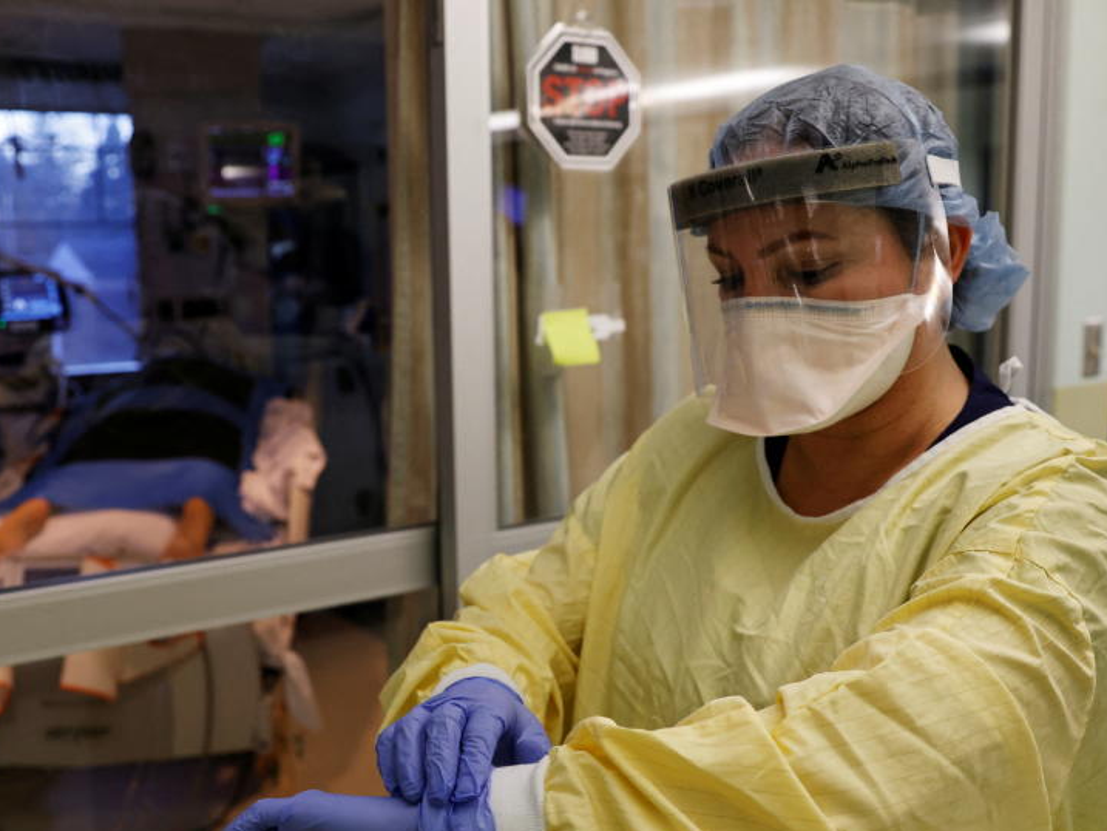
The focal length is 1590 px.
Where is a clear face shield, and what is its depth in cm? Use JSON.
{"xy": [809, 284], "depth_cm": 131.0}
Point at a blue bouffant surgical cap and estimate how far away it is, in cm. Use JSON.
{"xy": [870, 121], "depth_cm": 130.2}
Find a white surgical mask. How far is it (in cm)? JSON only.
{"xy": [809, 360], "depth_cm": 131.5}
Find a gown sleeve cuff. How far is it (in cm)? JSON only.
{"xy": [521, 822], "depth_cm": 113.3}
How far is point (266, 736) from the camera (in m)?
2.38
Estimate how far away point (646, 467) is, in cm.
152.1
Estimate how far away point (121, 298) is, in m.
2.72
